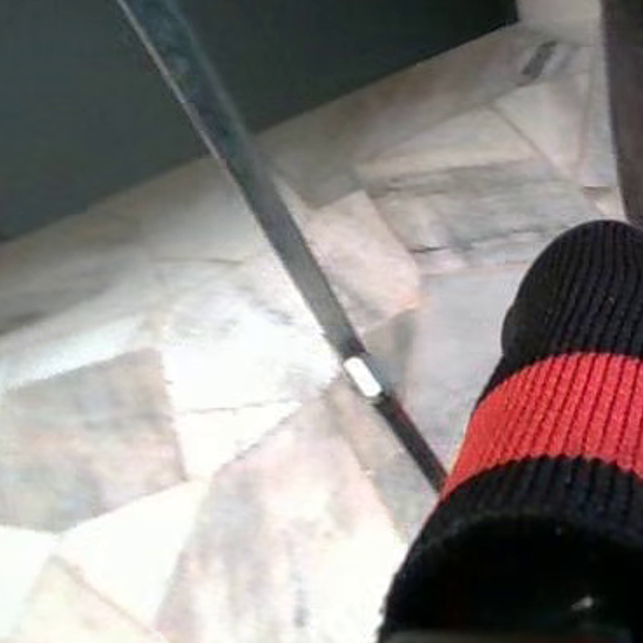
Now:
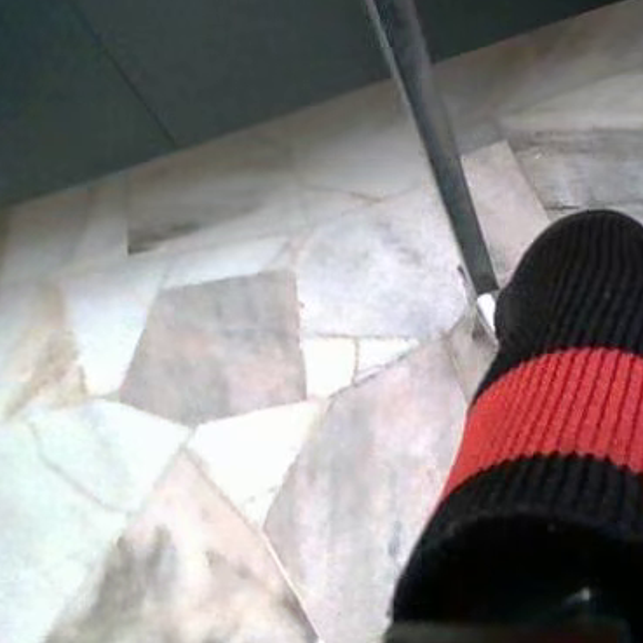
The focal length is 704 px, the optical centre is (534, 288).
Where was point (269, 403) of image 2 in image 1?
[146, 491]
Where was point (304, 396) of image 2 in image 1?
[184, 477]
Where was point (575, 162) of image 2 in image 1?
[433, 204]
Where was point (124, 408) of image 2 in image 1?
out of view
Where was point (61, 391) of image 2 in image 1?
out of view
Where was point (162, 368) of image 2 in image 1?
[20, 475]
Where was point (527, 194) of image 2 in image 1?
[390, 240]
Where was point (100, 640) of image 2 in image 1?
out of view
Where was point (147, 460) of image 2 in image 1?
[12, 579]
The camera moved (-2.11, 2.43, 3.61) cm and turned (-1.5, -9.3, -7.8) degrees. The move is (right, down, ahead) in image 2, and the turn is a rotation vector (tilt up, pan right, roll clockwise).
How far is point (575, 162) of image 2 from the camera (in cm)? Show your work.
In image 1: (433, 204)
Lens distortion: small
Corrected for the turn = (433, 204) rotated by (1.5, 9.3, 7.8) degrees = (561, 181)
Disparity in y = 181 - 162 = 19 px
Pixels from centre = 181 - 288 = -107 px
Depth = (focal length × move down - pixels from centre × move ahead) / disparity = (704 × 2.43 - (-107) × 3.61) / 19 = (1710.72 - (-386.27)) / 19 = 2096.99 / 19 = 110.4 cm
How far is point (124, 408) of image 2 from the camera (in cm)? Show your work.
In image 1: out of view, so can't triangulate
Estimated depth ≈ 97.1 cm
